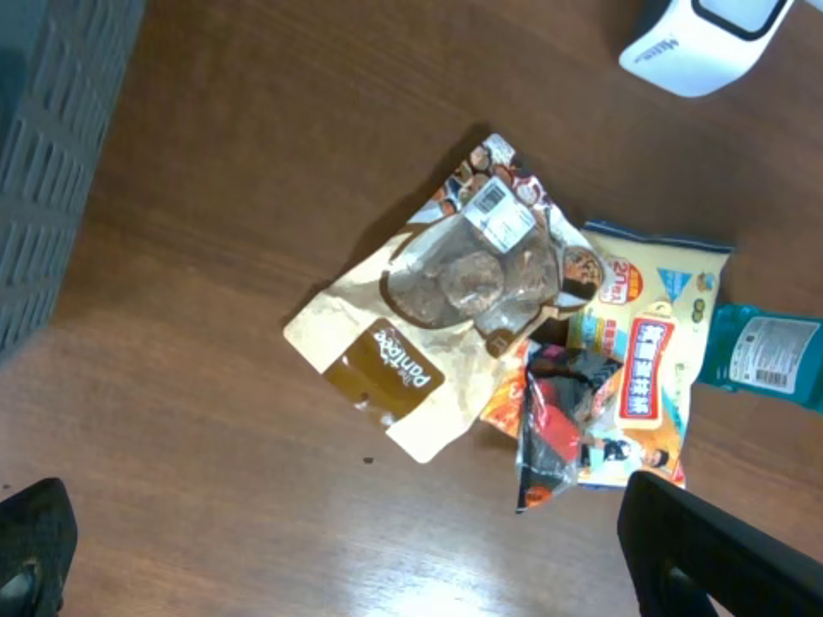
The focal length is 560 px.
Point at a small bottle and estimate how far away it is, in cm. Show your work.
Location: (820, 362)
Opposite edges: (794, 402), (814, 319)
Size in pixels = √((814 - 794)² + (402 - 319)²) = 85 px
Actual size ≈ 6.7 cm
Depth = focal length · actual size / size in pixels = 560 · 6.7 / 85 = 44.1 cm
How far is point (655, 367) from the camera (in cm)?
46.8
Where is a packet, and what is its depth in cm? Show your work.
Location: (408, 333)
Opposite edges: (351, 400), (558, 207)
Size in pixels = √((558 - 351)² + (400 - 207)²) = 283 px
Actual size ≈ 22.3 cm
Depth = focal length · actual size / size in pixels = 560 · 22.3 / 283 = 44.1 cm
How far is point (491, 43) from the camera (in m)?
0.446
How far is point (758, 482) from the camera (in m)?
0.539
